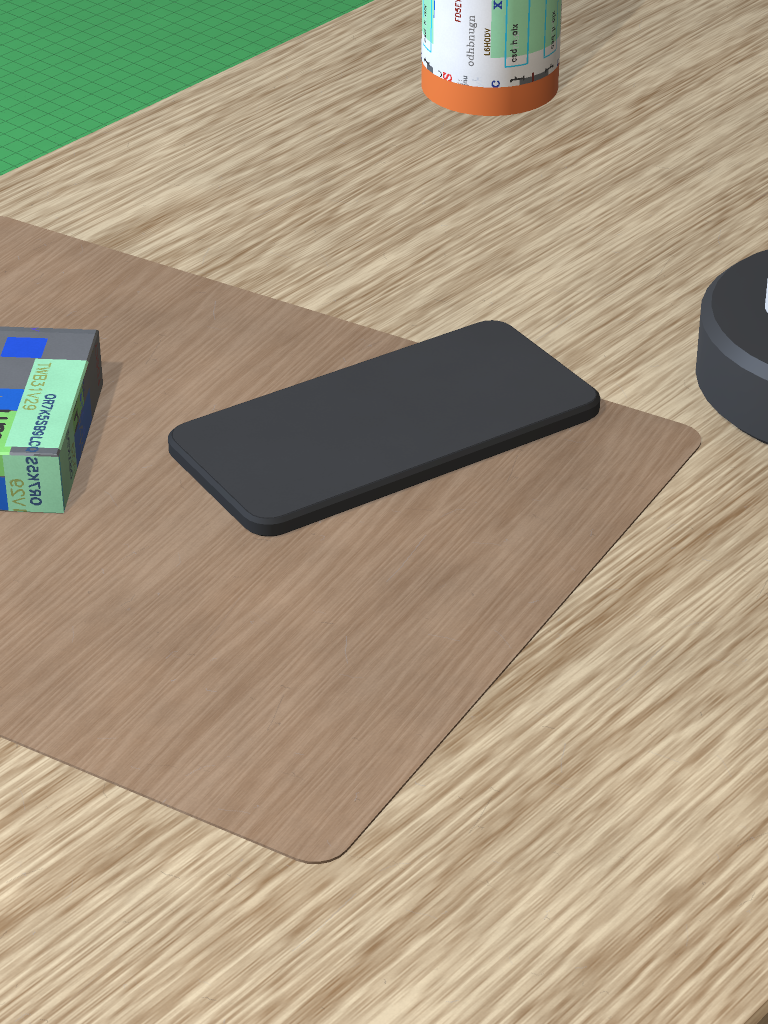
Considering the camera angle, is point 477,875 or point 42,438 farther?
point 42,438

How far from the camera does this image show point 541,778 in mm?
786

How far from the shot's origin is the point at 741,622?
852 mm

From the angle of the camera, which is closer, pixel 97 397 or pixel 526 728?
pixel 526 728

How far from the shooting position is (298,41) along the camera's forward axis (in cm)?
124.3

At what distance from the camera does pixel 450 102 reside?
117.7 centimetres

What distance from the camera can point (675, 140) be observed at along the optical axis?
45.36 inches

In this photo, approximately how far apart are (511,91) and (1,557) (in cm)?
41.0

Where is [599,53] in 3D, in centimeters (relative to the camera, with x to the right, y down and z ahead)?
(10.9, -23.1, 123.1)

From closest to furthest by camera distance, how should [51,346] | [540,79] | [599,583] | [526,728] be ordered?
1. [526,728]
2. [599,583]
3. [51,346]
4. [540,79]

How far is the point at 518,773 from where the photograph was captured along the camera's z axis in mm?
788

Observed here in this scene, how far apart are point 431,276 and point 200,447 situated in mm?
171

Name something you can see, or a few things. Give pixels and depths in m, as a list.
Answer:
- phone (380,426): 0.936 m

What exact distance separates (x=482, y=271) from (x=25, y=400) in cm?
23.0

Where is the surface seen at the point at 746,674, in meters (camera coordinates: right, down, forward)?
(0.123, 0.055, 0.828)

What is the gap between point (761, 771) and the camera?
788 mm

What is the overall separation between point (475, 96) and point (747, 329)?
0.28 m

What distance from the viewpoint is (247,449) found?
92.4 cm
